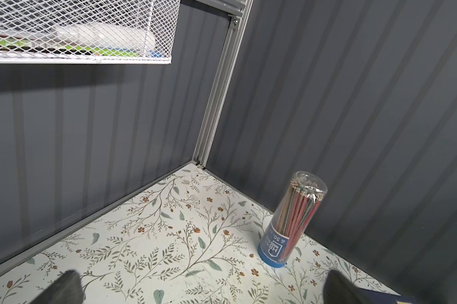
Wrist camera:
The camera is 41.7 centimetres above the table.
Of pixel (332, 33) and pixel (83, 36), pixel (83, 36) is lower.
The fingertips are 33.3 centimetres off the table.
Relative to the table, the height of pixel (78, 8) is 38.2 centimetres.
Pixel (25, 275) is 0.0 centimetres above the table.
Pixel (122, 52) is 35.3 centimetres above the table.
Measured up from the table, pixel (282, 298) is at 0.0 centimetres.
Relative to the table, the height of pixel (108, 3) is 39.5 centimetres.
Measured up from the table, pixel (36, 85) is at 27.1 centimetres.
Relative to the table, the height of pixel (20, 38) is 35.7 centimetres.
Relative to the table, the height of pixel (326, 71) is 37.2 centimetres.
